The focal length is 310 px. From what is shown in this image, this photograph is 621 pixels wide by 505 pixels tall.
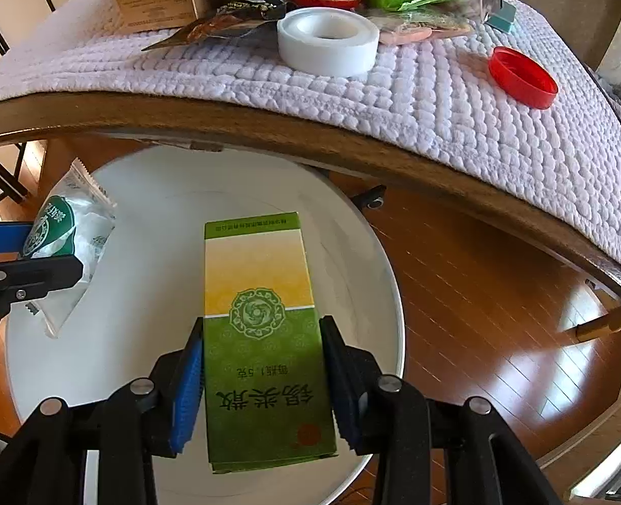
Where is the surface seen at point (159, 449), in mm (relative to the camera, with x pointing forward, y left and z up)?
(57, 34, -47)

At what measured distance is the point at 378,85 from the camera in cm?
12.4

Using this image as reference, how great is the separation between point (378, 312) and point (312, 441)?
101 mm

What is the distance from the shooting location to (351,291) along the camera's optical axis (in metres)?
0.185

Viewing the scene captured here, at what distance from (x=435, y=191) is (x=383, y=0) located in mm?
123

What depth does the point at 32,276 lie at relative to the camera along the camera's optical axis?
0.092 metres

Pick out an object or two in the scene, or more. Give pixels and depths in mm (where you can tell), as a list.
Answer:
- quilted mat [458, 113]: 121 mm
- red cap [522, 76]
- white tape roll [328, 40]: 114 mm
- green box [263, 343]: 98 mm

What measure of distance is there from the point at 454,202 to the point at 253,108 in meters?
0.089

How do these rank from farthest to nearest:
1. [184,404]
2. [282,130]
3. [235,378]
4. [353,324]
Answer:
[353,324] > [282,130] > [235,378] > [184,404]

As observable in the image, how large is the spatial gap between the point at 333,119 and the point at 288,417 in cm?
10.7

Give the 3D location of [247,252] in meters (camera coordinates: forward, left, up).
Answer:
(0.115, 0.023, 0.000)

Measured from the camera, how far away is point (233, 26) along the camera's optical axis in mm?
106

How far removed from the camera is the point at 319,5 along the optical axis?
0.141 metres

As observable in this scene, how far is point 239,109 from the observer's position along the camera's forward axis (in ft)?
0.389

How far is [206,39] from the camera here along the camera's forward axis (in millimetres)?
136

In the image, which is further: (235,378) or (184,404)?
(235,378)

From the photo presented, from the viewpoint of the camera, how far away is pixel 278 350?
9.7cm

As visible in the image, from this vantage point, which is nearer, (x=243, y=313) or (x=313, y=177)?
(x=243, y=313)
